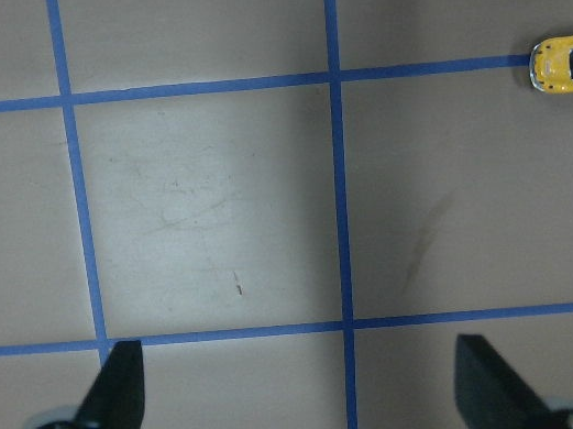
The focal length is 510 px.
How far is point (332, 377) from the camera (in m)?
0.511
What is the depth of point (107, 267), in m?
0.493
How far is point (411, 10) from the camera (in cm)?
44.5
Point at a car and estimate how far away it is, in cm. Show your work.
Position in the image: (566, 65)
Edge pixels: (565, 37), (569, 92)
Span in pixels = sqrt((569 - 565)**2 + (92 - 37)**2) = 55 px
Physical span ~ 4.6 cm
Distance = focal length * physical span / span in pixels = 510 * 4.6 / 55 = 42.7 cm
